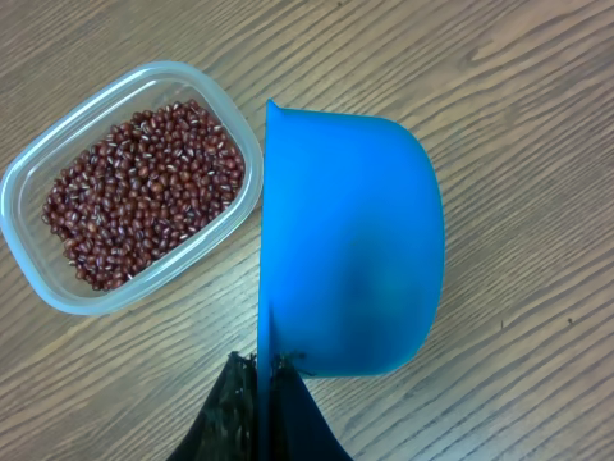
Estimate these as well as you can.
I'm curious how wide the bowl at x=164, y=82 is. Roughly is fine. Tell me briefly. -> 161mm, roughly.
what is distance of the bowl at x=164, y=82 to the camera
Roughly is fine. Tell me briefly. -> I'd say 261mm.
